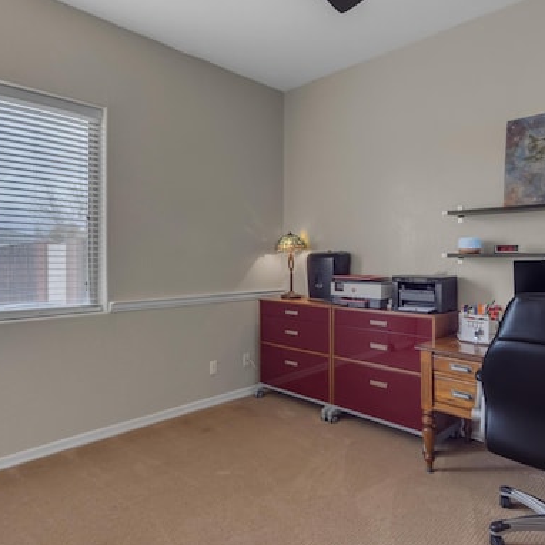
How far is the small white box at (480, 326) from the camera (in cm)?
249.2
